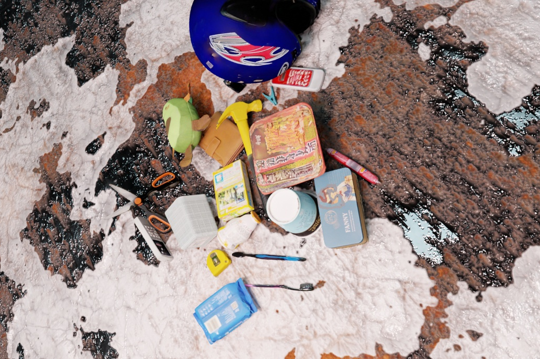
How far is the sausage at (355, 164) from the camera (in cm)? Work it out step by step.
Opposite edges: (327, 148), (379, 183)
Real size across the view ≈ 14.2 cm
Apparent size = sqrt((379 - 327)^2 + (183 - 148)^2) = 63 px
Focal length ≈ 480 px
Distance from the camera = focal length * real size / apparent size = 480 * 14.2 / 63 = 108.2 cm
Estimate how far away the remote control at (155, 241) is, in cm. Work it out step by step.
Opposite edges: (139, 216), (166, 260)
Real size across the view ≈ 13.8 cm
Apparent size = sqrt((166 - 139)^2 + (260 - 216)^2) = 52 px
Distance from the camera = focal length * real size / apparent size = 480 * 13.8 / 52 = 127.4 cm
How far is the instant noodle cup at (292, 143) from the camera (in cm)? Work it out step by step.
Opposite edges: (253, 160), (318, 137)
Real size across the view ≈ 15.8 cm
Apparent size = sqrt((318 - 253)^2 + (160 - 137)^2) = 69 px
Distance from the camera = focal length * real size / apparent size = 480 * 15.8 / 69 = 109.9 cm
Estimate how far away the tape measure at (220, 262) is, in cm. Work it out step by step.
Opposite edges: (209, 270), (227, 253)
Real size across the view ≈ 5.9 cm
Apparent size = sqrt((227 - 209)^2 + (270 - 253)^2) = 25 px
Distance from the camera = focal length * real size / apparent size = 480 * 5.9 / 25 = 113.3 cm
